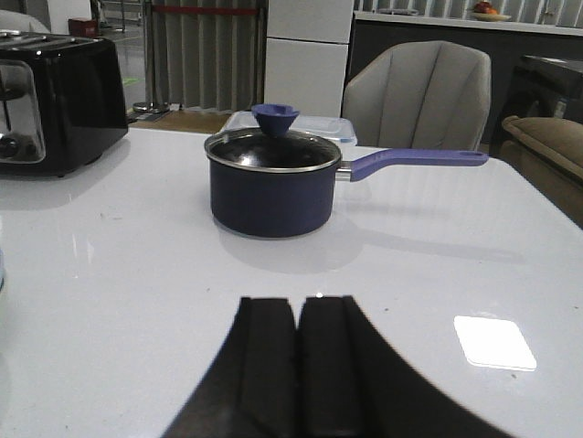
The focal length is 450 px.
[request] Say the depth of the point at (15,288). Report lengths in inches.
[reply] 16.7in
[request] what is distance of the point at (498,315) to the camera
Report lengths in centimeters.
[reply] 44.1cm
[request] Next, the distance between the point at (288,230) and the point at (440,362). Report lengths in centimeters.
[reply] 22.8cm
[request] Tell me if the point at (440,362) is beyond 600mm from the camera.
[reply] no
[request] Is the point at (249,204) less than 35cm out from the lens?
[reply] no
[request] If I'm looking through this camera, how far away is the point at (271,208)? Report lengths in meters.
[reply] 0.518m
